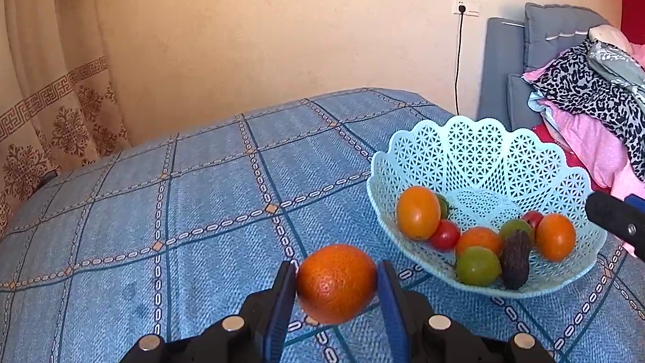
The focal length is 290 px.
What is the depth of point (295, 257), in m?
0.231
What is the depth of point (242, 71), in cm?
94.8
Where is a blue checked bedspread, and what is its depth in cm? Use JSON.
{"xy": [152, 213], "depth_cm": 27.8}
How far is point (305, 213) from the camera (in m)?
0.278
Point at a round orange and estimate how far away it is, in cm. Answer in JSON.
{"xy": [336, 284], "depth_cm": 10.9}
